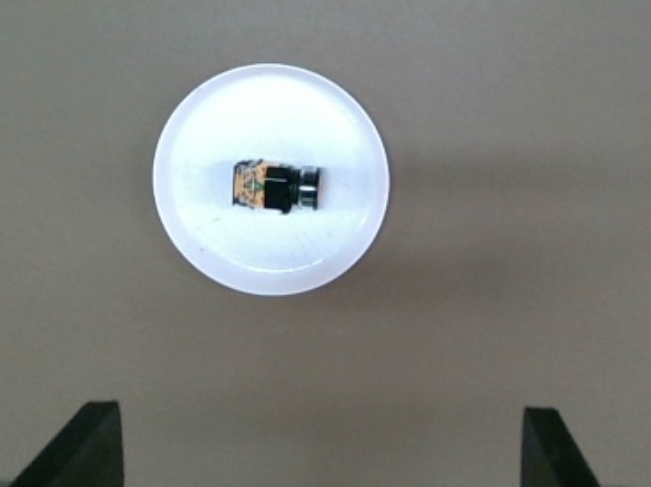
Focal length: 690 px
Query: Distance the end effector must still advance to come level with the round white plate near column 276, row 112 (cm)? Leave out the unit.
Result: 38.2
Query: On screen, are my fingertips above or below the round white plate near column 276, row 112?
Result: below
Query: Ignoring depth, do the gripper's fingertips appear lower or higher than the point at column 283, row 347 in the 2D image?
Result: lower
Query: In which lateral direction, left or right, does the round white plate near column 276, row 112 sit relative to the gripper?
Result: left
